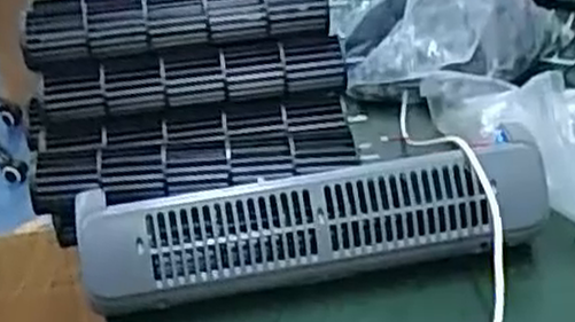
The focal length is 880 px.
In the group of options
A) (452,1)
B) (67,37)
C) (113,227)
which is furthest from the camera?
(452,1)

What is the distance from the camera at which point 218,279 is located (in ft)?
1.81

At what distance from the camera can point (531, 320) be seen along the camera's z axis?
0.55 metres

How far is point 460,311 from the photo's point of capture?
0.55m

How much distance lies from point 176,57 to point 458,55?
22.5 cm

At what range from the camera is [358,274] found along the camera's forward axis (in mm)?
576

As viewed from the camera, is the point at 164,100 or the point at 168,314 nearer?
the point at 168,314

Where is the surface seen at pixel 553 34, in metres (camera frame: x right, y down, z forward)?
(0.237, -0.113, 0.804)

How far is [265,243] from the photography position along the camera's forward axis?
556 mm

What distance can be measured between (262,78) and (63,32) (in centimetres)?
14.4

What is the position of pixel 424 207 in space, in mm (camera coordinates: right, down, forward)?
(86, 30, 567)

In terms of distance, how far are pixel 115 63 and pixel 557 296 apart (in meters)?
0.33

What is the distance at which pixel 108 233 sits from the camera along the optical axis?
539 mm

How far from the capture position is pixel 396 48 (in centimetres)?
71.5

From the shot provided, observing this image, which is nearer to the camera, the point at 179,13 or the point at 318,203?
the point at 318,203

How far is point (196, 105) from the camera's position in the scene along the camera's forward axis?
0.62m

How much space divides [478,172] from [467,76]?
16.6 centimetres

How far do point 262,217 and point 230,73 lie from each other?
0.401ft

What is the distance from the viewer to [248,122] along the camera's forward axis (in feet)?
2.06

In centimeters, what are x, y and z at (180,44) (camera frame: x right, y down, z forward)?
(-7.6, -8.4, 62.5)

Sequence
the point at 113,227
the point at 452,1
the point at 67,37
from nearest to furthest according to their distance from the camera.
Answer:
the point at 113,227 → the point at 67,37 → the point at 452,1

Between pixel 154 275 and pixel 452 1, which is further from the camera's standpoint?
pixel 452 1

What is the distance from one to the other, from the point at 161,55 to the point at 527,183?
10.27 inches
